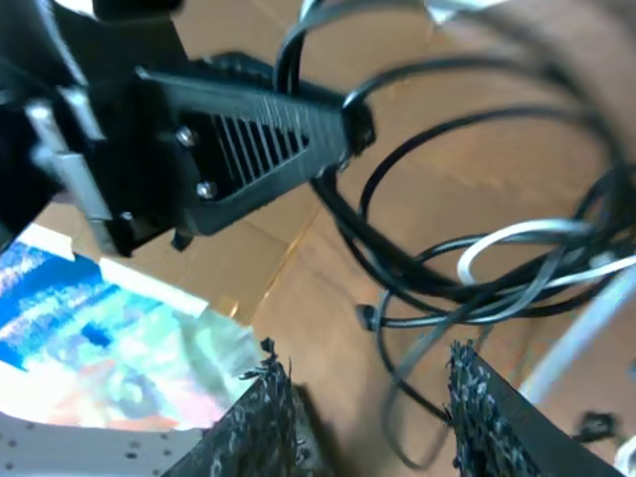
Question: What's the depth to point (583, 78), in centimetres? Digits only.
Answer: 47.0

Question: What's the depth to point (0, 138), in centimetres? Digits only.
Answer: 22.2

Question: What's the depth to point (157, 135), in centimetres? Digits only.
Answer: 16.4

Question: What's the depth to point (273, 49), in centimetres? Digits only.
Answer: 85.9

